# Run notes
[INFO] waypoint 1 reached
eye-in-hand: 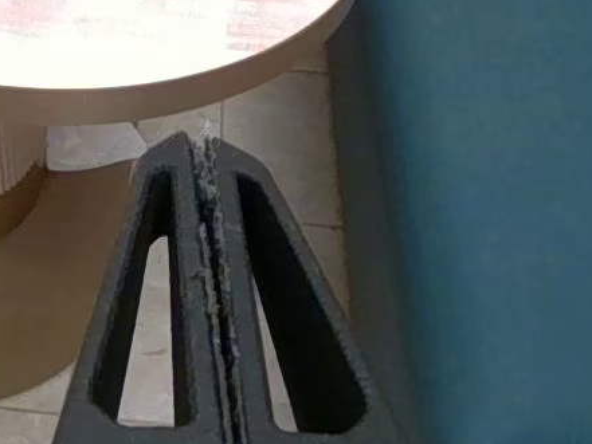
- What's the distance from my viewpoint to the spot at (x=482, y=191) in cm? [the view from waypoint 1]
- Roughly 74.9 cm
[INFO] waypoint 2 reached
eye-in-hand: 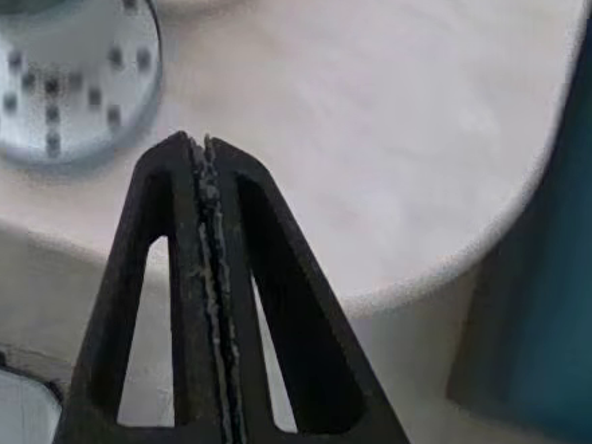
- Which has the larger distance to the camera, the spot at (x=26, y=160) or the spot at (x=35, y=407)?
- The spot at (x=35, y=407)
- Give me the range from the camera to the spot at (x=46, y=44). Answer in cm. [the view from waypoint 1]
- Roughly 33.1 cm
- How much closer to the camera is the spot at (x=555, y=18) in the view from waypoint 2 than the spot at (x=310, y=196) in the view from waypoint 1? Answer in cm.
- 82.2 cm
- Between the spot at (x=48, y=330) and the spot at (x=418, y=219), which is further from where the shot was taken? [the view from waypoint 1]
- The spot at (x=48, y=330)
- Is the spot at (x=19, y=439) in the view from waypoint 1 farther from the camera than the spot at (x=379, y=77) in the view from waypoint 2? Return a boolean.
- True
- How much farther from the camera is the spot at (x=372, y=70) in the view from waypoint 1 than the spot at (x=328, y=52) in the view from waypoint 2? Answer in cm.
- 38.0 cm
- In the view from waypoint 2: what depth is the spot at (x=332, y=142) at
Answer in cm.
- Roughly 50.0 cm
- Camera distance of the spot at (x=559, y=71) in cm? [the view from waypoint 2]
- Roughly 52.0 cm
